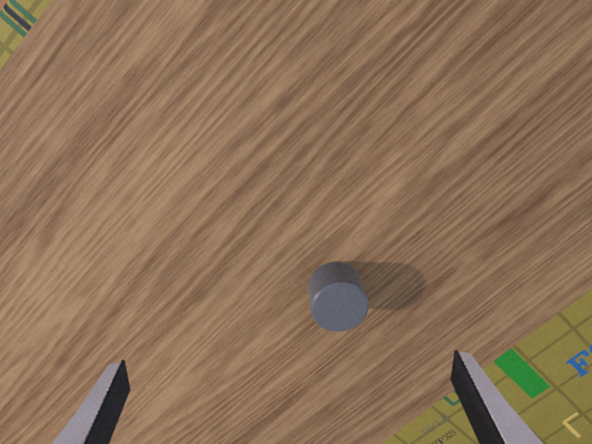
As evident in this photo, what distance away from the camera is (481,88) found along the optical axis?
7.93 inches

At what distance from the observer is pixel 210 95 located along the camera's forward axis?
0.647ft

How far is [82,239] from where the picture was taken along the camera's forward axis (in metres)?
0.22

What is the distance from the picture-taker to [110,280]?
229 mm

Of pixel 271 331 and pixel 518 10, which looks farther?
pixel 271 331

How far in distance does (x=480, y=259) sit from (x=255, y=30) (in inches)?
5.76

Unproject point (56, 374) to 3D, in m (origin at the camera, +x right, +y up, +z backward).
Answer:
(-0.122, -0.078, -0.248)

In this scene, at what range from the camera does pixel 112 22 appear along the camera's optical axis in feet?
0.61

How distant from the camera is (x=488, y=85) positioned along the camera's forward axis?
0.660ft

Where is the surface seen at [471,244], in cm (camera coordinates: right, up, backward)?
(8.3, -1.1, -23.1)

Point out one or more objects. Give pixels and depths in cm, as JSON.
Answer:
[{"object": "cylinder", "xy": [337, 297], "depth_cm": 21.4}]

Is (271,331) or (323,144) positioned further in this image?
(271,331)

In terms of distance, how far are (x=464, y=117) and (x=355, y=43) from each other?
56 millimetres

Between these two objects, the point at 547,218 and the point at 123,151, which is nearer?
the point at 123,151

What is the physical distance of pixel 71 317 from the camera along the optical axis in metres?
0.24

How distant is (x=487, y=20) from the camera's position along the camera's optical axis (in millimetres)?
191

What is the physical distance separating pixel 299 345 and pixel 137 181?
0.11 metres

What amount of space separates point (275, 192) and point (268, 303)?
2.28 inches
